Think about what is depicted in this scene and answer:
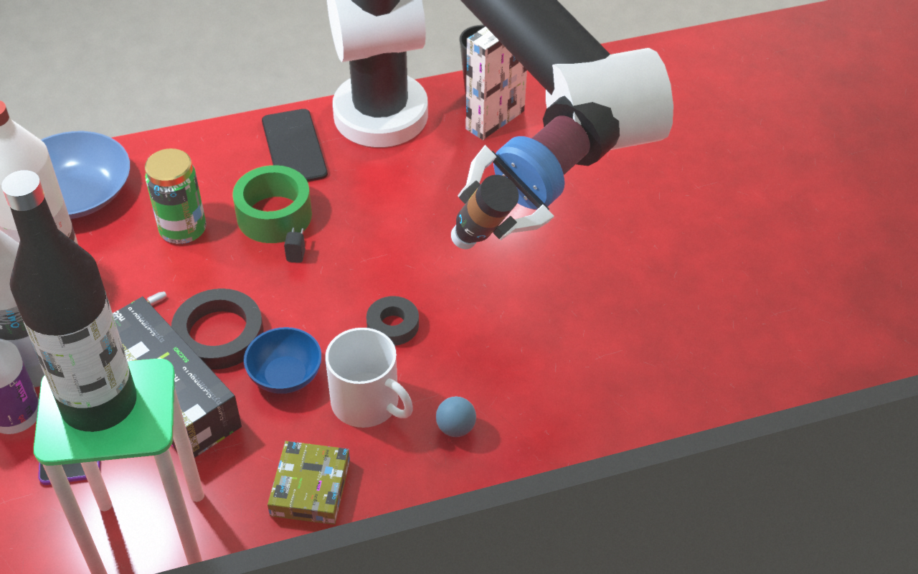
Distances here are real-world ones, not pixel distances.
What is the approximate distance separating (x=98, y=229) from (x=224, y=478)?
18.04 inches

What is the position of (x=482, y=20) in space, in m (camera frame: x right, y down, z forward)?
(0.028, -0.316, 1.496)

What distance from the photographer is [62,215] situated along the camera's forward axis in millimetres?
1564

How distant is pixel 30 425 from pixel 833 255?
1.07 metres

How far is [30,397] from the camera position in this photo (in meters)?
1.51

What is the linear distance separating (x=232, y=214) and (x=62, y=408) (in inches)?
23.61

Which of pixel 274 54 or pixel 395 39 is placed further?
pixel 274 54

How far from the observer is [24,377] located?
148.5cm

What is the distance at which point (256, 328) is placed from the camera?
1.60m

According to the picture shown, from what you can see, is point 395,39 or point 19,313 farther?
point 395,39

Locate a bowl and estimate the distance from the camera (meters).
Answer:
[282, 359], 1.596 meters

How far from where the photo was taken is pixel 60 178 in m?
1.81

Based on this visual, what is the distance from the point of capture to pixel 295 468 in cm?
146.4

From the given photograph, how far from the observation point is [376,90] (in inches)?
71.31

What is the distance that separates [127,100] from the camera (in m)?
3.31

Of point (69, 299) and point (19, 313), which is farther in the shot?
point (19, 313)

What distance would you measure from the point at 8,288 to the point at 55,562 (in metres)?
0.31

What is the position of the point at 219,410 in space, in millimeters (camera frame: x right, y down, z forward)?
(-281, 144, 1480)
